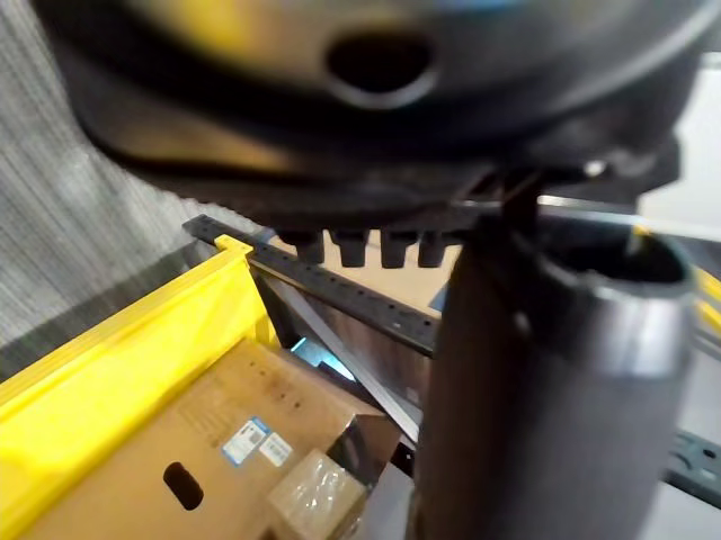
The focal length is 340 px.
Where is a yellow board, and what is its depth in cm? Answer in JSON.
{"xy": [76, 404], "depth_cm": 43.5}
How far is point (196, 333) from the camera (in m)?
0.526
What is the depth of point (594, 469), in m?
0.050
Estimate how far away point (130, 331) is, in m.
0.450
